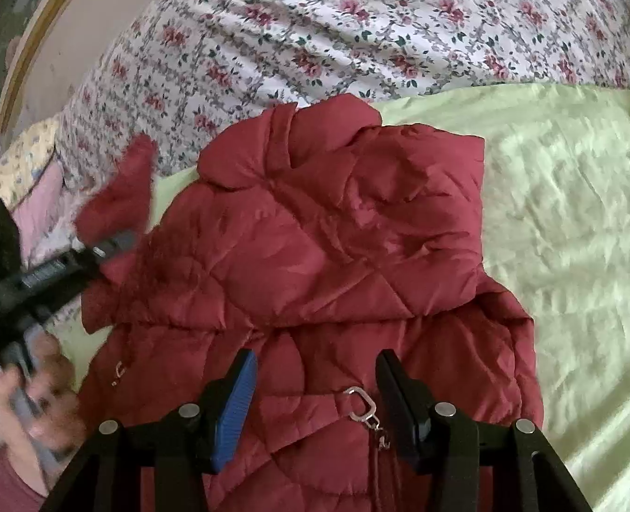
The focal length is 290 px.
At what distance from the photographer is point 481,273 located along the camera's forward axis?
165mm

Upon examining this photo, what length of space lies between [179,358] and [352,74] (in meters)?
0.438

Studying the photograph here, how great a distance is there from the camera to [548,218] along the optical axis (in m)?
0.192

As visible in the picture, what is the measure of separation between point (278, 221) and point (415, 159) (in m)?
0.133

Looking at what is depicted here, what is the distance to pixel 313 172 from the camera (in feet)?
0.868

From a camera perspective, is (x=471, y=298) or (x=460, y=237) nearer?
(x=471, y=298)

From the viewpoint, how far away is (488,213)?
0.749 ft

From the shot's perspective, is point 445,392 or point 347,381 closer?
point 445,392

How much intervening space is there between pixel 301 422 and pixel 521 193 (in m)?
0.271

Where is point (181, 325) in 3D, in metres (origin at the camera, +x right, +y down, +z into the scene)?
(-0.129, 0.066, 0.251)

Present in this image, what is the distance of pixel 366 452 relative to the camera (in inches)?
5.15

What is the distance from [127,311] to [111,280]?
0.087 m

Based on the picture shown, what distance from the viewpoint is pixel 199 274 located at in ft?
0.841

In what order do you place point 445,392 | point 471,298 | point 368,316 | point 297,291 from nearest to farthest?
point 445,392 < point 471,298 < point 368,316 < point 297,291

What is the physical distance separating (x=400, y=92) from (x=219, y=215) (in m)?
0.330

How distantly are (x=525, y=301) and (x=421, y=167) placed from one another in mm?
128

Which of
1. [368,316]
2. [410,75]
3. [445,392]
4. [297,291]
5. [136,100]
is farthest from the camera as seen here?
[136,100]

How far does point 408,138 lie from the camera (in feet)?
0.730

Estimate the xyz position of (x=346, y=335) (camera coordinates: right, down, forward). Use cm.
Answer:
(2.1, 5.3, 18.6)

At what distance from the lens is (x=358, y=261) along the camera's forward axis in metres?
0.215

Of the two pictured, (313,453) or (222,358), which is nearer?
(313,453)

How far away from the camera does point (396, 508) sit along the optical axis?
98 mm

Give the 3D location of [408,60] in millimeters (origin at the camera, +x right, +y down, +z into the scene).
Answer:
(137, -293, 337)
